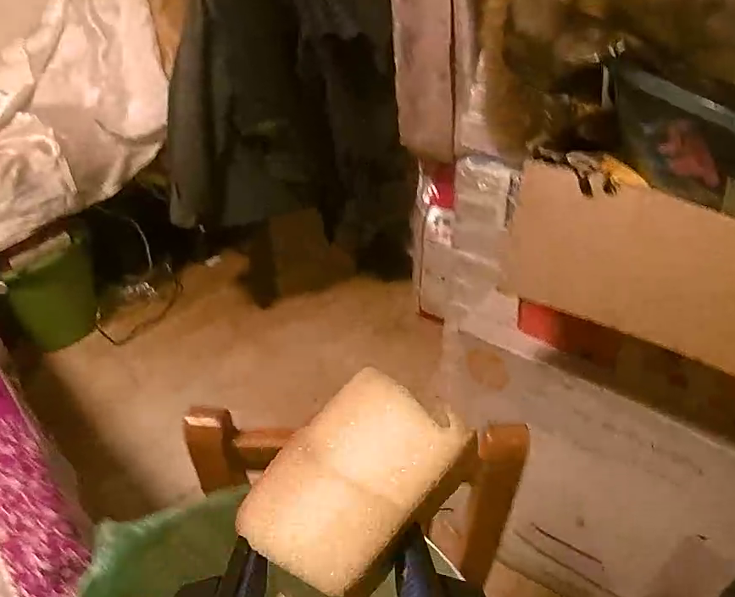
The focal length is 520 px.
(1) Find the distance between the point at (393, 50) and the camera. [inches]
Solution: Around 42 inches
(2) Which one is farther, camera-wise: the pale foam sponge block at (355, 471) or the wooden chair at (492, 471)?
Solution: The wooden chair
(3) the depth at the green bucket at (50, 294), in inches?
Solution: Around 50 inches
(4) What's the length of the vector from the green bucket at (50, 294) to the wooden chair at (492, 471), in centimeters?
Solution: Around 133 centimeters
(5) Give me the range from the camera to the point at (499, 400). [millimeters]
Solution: Around 646 millimeters
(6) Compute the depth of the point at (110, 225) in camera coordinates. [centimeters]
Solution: Around 140 centimeters
